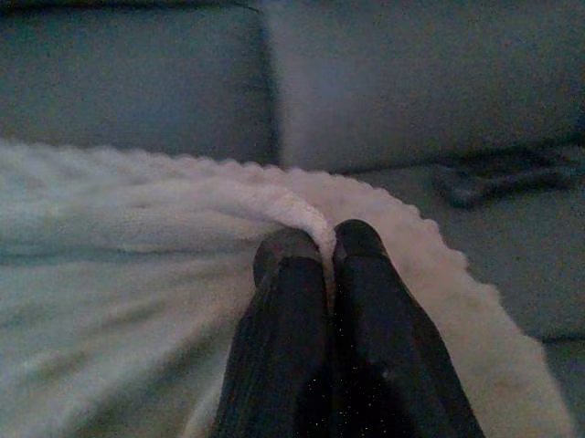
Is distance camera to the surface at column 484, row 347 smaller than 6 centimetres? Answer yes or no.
No.
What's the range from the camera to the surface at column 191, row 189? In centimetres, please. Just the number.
11.5
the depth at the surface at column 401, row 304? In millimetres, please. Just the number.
67
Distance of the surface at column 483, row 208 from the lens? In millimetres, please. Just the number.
534
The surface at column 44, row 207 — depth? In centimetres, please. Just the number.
10.1
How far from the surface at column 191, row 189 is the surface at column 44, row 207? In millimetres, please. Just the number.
40
